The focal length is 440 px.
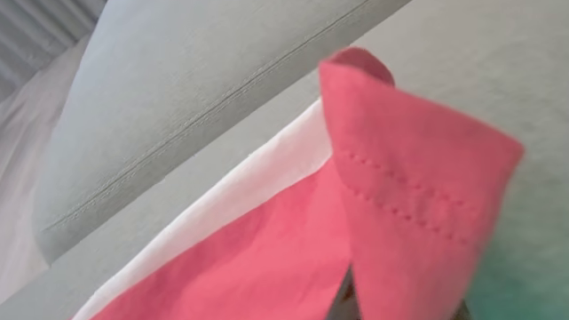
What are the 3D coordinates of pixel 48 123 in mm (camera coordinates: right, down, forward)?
(-1057, -159, 2329)

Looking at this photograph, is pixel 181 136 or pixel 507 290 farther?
pixel 181 136

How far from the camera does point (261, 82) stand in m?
0.480

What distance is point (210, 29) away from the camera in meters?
0.541

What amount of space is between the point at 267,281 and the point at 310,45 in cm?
36.4

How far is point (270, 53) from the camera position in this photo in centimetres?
48.4

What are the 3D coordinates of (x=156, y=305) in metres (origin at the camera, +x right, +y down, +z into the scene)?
(-0.045, 0.052, 0.168)

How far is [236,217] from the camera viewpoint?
17.3cm

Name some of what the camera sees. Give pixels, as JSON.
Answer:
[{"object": "red hem", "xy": [410, 198]}]

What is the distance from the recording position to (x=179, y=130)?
0.492 meters

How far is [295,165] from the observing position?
0.176 meters

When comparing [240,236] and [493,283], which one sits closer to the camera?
[493,283]

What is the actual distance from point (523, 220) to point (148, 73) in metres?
0.498

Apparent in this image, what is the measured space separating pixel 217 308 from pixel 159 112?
1.259ft

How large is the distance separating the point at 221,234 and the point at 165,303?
0.031m

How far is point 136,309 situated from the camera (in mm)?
170

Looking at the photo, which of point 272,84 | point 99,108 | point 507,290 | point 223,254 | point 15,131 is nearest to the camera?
point 507,290

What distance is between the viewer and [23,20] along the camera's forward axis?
330.0 centimetres
